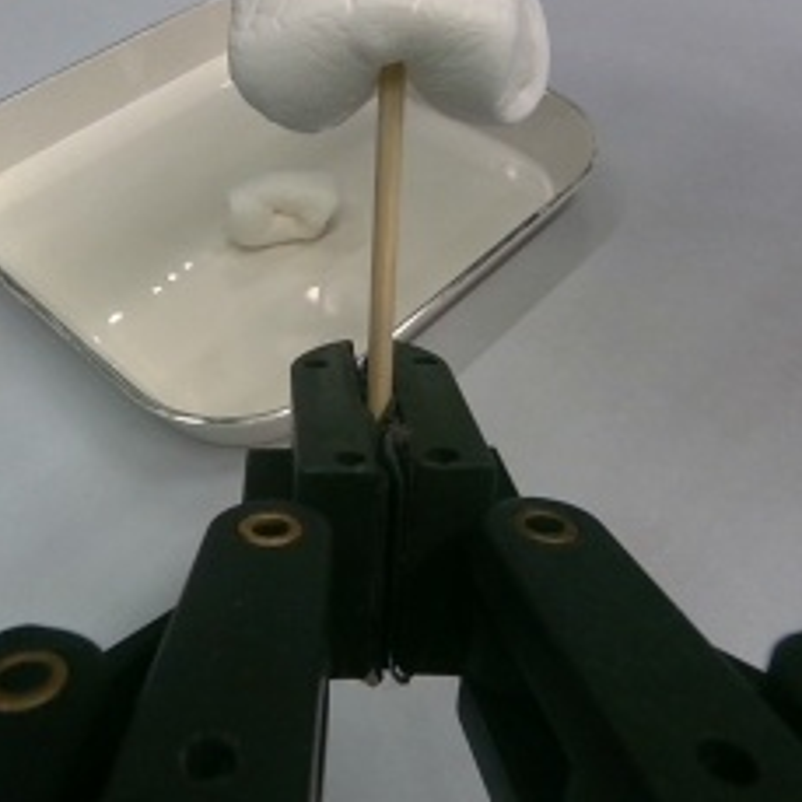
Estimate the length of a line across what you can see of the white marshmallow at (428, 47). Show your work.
Physical span: about 4.2 cm
Edge pixels: (229, 47), (548, 47)
Span in the image = 548 - 229 = 319 px
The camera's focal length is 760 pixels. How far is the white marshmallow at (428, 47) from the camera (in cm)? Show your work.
Depth = focal length * physical span / span in the image = 760 * 4.2 / 319 = 10.0 cm
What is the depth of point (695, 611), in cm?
14.4
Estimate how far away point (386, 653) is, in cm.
8.1
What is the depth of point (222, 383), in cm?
18.3
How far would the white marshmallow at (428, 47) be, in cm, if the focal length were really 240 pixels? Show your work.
Depth = focal length * physical span / span in the image = 240 * 4.2 / 319 = 3.2 cm
